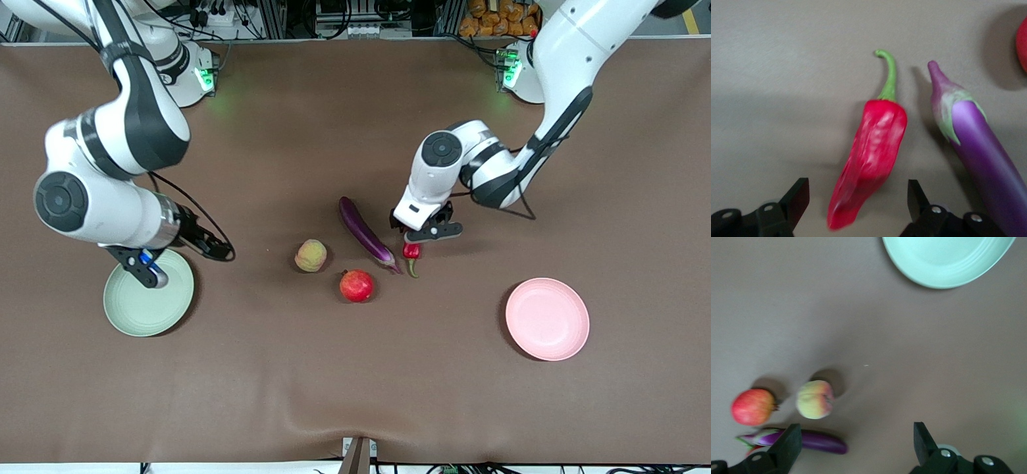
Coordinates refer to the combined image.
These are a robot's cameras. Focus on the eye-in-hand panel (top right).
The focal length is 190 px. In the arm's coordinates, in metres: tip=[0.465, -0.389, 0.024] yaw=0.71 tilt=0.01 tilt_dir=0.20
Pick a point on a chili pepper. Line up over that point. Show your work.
Chili pepper: at (872, 152)
Going straight down, the gripper lands at: (858, 192)
Gap right in the image ~ 0.013 m
Gap up in the image ~ 0.036 m
Image right, in the arm's axes = (cos(yaw), sin(yaw)) = (cos(0.71), sin(0.71)) = (0.758, 0.652)
Image up, in the arm's axes = (-sin(yaw), cos(yaw)) = (-0.652, 0.758)
Move = gap right * image right + gap up * image up = 0.013 * (0.758, 0.652) + 0.036 * (-0.652, 0.758) = (-0.014, 0.036) m
Goal = tip + move = (0.465, -0.389) + (-0.014, 0.036) = (0.451, -0.353) m
Length of the move = sqrt((-0.014)**2 + 0.036**2) = 0.039 m
Lined up to begin with (within 0.02 m)? 0.039 >= 0.02, so no
